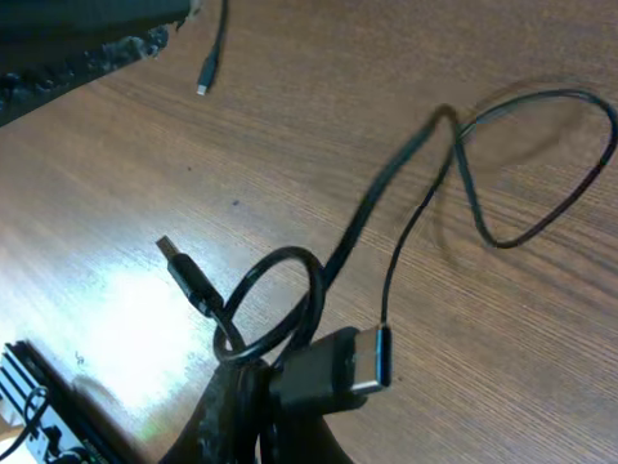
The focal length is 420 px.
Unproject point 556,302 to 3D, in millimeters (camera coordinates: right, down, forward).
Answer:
(137, 39, 247)

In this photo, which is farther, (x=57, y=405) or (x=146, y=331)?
(x=57, y=405)

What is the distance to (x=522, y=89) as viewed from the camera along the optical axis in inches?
10.09

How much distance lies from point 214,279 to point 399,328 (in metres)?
0.159

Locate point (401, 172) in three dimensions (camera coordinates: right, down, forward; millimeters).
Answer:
(61, -40, 286)

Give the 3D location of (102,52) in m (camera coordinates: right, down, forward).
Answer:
(-0.057, -0.050, 0.110)

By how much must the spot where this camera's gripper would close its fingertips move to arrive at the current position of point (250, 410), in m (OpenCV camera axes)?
(0.000, -0.005, -0.025)

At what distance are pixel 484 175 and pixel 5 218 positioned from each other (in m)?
0.558

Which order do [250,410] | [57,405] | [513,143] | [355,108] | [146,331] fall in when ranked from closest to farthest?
[250,410] < [513,143] < [355,108] < [146,331] < [57,405]

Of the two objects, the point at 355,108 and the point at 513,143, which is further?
the point at 355,108

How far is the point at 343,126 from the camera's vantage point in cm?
30.5

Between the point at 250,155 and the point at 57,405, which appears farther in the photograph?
the point at 57,405

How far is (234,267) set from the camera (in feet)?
1.128

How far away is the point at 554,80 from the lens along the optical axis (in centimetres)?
25.0

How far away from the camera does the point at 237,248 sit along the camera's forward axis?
34.3 centimetres

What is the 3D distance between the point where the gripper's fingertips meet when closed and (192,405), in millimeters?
306

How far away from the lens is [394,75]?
0.290m

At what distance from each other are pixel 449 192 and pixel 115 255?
1.055 feet

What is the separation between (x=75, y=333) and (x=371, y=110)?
38.5 centimetres

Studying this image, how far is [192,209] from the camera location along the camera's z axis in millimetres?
366

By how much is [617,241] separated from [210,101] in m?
0.302

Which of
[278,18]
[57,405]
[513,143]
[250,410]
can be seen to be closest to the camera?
[250,410]

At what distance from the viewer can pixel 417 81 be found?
0.283m

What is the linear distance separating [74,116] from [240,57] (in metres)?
0.231

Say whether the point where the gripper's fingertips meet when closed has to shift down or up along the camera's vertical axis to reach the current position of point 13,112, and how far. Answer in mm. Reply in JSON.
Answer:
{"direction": "up", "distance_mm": 66}

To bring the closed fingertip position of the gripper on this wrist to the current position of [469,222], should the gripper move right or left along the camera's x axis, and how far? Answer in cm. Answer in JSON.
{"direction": "right", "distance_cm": 10.7}

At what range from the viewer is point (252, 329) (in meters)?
0.335
